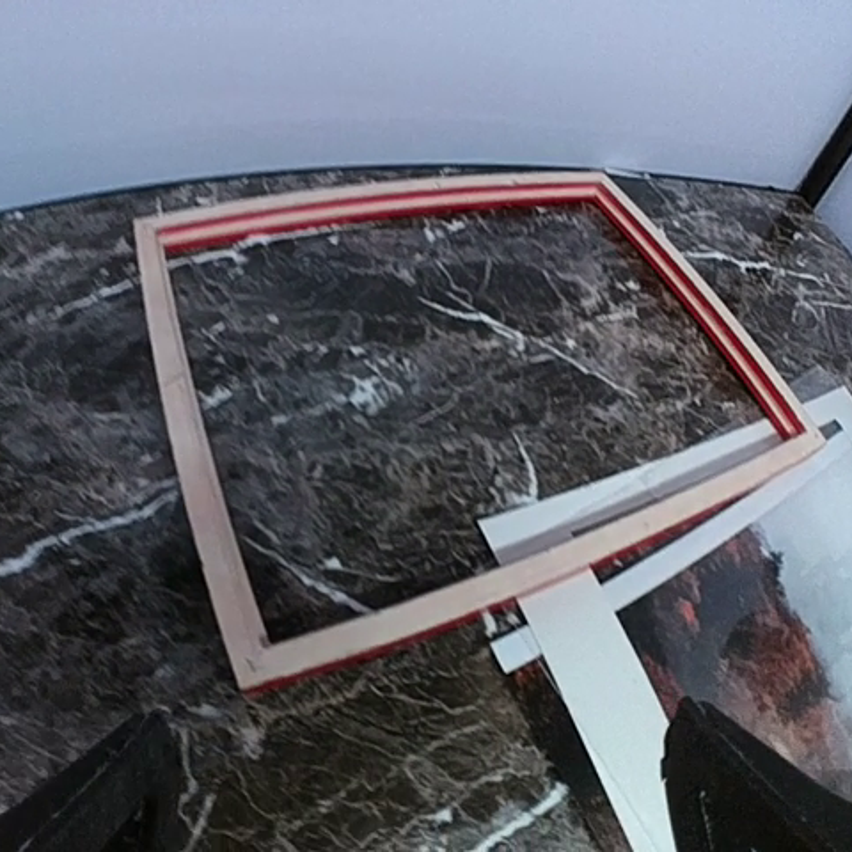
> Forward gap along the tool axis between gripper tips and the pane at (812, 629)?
18.3 cm.
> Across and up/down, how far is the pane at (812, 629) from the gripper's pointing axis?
Right 26.1 cm and down 16.5 cm.
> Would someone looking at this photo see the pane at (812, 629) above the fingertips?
Yes.
